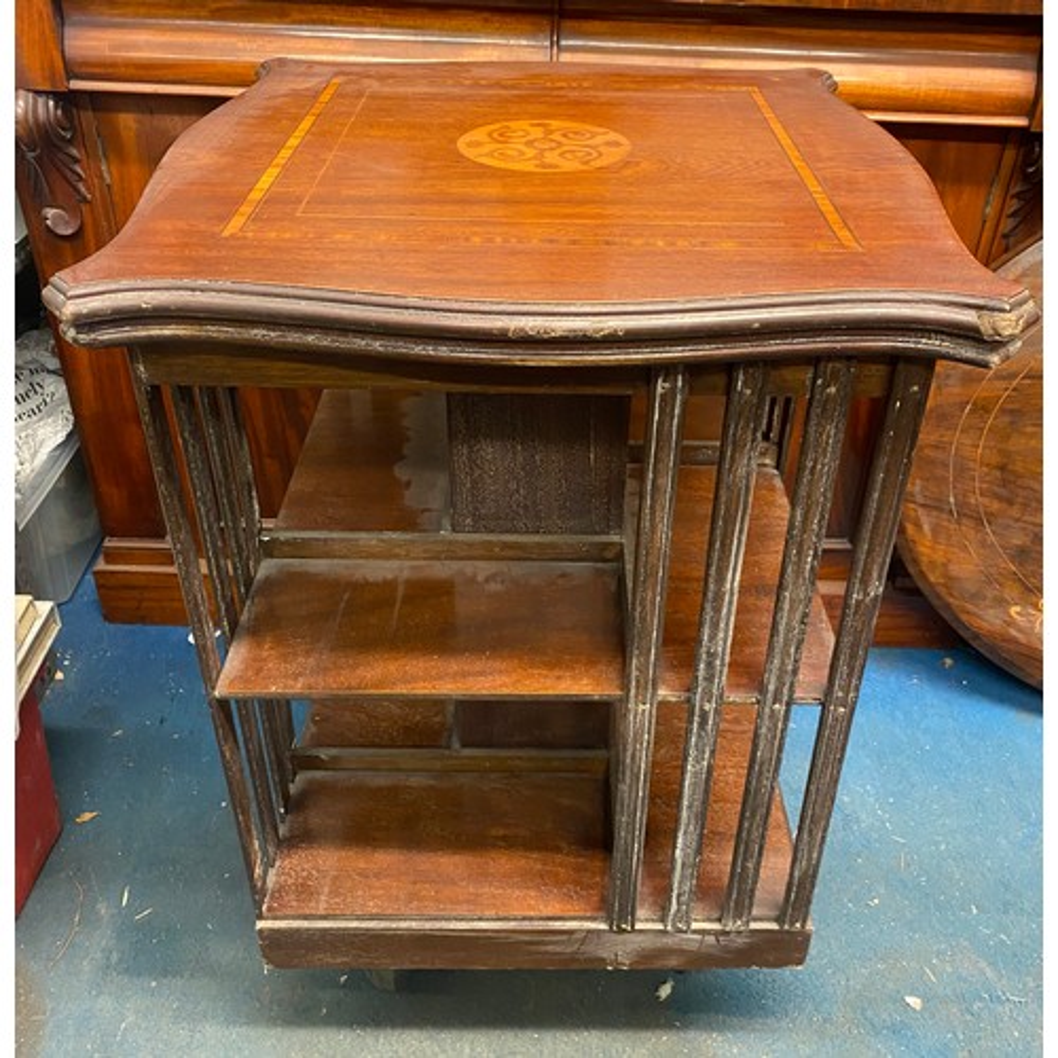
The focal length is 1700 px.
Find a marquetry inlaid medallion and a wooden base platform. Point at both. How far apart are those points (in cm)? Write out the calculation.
Marquetry inlaid medallion: pixel (544, 147), depth: about 138.2 cm
Wooden base platform: pixel (508, 868), depth: about 151.5 cm
Gap across the image: about 61.4 cm
Depth gap = 151.5 - 138.2 = 13.3 cm
Straight-line distance = sqrt(gap across the image^2 + depth gap^2) = sqrt(61.4^2 + 13.3^2) = 62.8 cm
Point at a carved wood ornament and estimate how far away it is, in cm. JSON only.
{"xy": [51, 159], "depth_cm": 169.3}
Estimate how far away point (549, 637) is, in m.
1.376
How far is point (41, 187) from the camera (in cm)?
171.1
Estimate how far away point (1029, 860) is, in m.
1.746
